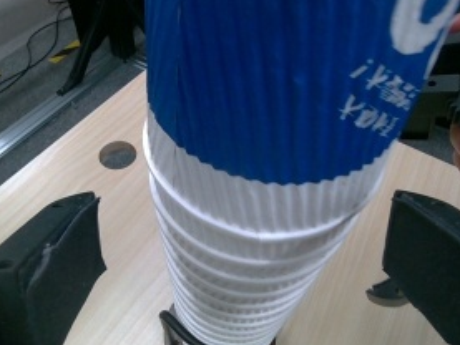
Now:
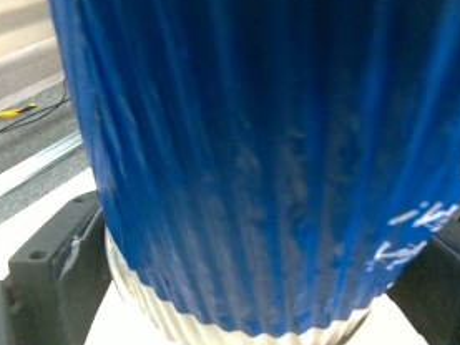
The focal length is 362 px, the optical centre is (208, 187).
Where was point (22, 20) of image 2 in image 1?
out of view
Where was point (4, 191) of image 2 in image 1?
out of view
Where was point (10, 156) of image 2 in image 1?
out of view
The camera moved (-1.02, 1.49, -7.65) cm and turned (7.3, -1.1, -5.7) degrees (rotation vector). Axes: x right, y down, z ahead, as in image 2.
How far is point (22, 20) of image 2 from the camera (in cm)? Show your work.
In image 1: out of view, so can't triangulate
Depth by eye: about 158.6 cm
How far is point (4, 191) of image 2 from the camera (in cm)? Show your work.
In image 1: out of view, so can't triangulate
Depth by eye: about 131.2 cm
